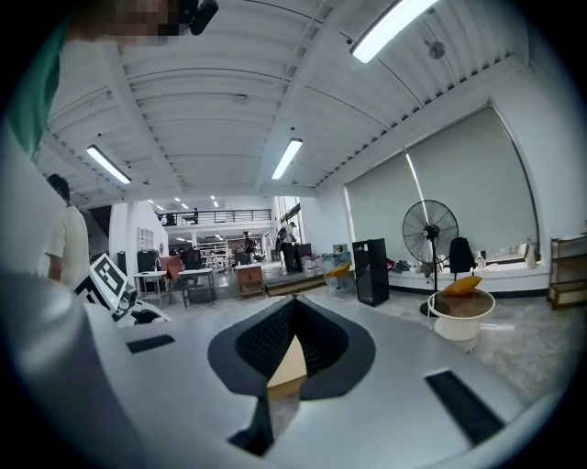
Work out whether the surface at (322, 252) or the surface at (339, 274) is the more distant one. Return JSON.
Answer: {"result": "surface at (322, 252)"}
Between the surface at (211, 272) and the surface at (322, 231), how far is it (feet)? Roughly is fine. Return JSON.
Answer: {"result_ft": 11}
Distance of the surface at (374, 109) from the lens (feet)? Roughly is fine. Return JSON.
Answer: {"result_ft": 5}
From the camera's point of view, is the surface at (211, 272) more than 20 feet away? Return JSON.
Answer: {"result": false}
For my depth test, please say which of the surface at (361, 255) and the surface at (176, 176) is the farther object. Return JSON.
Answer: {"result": "surface at (176, 176)"}
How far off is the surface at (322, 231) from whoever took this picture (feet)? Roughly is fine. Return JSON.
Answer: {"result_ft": 15}
